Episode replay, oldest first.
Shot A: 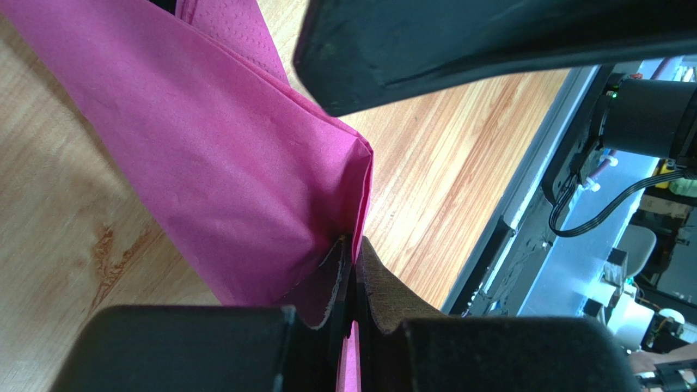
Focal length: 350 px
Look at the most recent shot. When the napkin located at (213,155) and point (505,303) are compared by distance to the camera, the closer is the napkin located at (213,155).
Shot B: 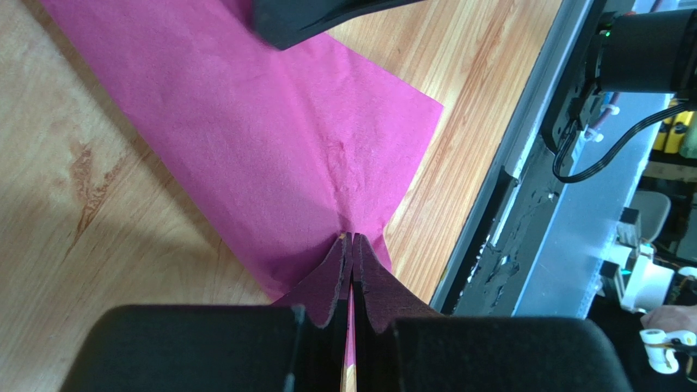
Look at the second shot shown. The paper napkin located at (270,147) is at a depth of 11cm.
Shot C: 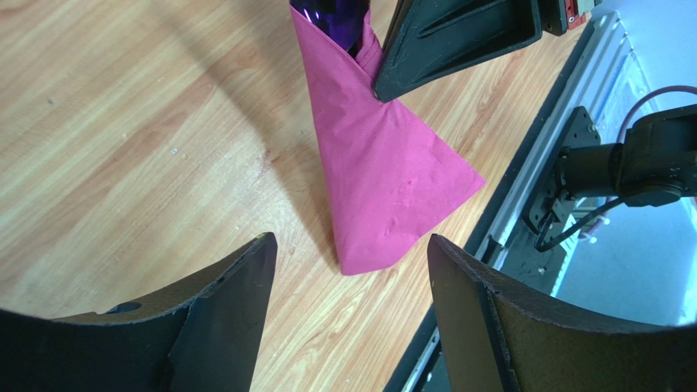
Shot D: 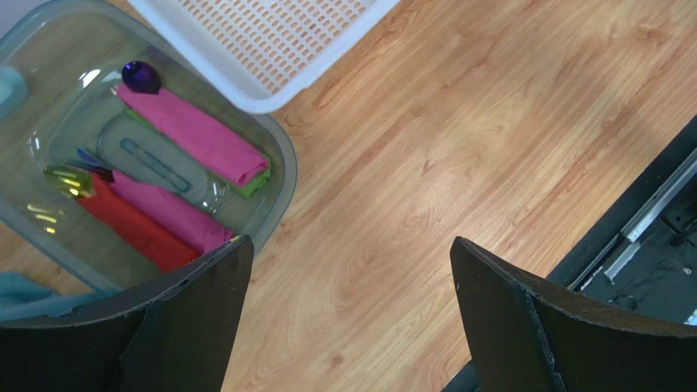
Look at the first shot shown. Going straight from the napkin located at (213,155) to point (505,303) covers 31cm.
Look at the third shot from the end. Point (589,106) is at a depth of 33cm.
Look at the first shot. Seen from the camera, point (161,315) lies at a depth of 3cm.
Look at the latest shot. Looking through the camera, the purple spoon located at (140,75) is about 43cm away.
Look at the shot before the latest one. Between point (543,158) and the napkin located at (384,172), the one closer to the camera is the napkin located at (384,172).
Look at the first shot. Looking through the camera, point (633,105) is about 29cm away.
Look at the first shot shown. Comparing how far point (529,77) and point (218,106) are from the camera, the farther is point (529,77).
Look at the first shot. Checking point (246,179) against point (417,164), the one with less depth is point (246,179).
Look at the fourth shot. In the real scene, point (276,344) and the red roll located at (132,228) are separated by 22cm, point to point.
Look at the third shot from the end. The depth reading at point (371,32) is 15cm.
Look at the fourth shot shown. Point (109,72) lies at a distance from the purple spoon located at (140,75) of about 7cm.
